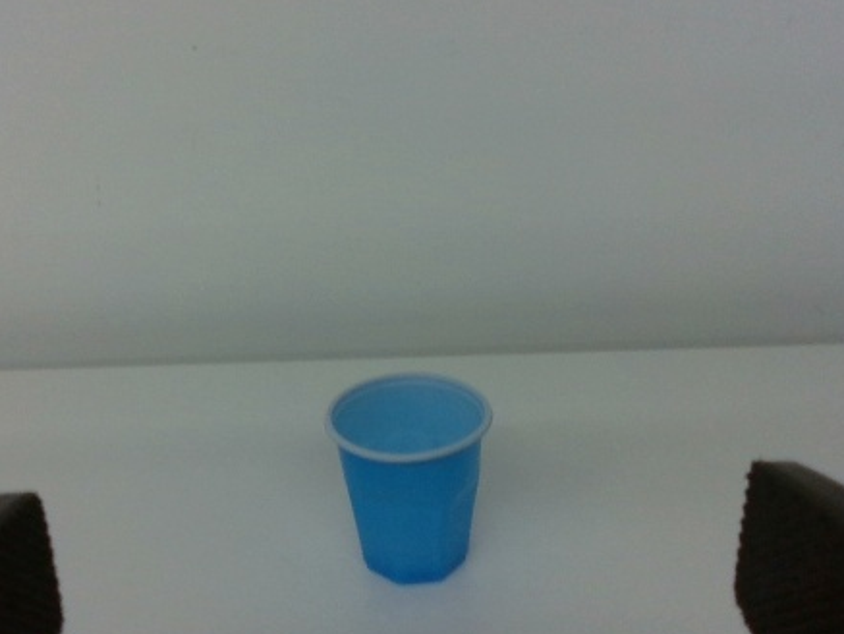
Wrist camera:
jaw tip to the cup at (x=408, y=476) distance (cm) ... 22.6
